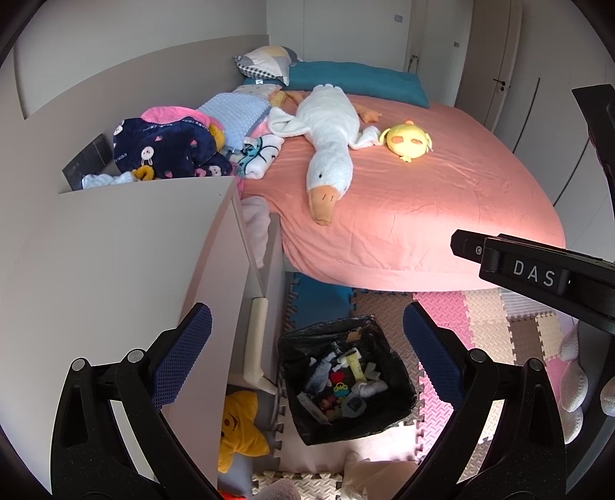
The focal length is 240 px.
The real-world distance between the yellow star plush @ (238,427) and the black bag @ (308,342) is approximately 38.7 cm.
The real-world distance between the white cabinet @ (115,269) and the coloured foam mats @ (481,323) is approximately 129.5 cm.
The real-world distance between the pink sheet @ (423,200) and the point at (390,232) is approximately 16.3 cm.
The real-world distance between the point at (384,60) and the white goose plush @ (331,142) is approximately 235.3 cm.
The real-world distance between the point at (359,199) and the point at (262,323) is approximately 45.0 cm.
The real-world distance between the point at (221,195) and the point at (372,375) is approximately 77.1 cm.
